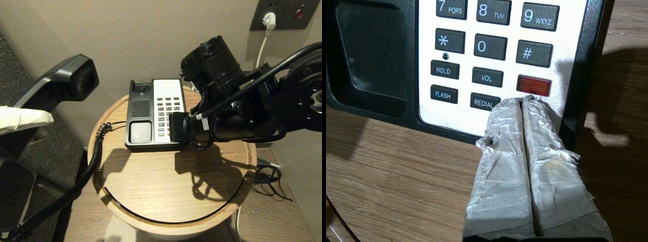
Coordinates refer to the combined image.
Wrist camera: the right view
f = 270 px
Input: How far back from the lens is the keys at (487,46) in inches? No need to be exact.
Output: 5 inches
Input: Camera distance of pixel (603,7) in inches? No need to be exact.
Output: 4 inches
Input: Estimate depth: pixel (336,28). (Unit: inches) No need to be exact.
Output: 6 inches
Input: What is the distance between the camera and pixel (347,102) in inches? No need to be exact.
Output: 6 inches
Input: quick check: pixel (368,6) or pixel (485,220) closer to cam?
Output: pixel (485,220)
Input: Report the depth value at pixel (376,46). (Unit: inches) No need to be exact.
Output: 6 inches
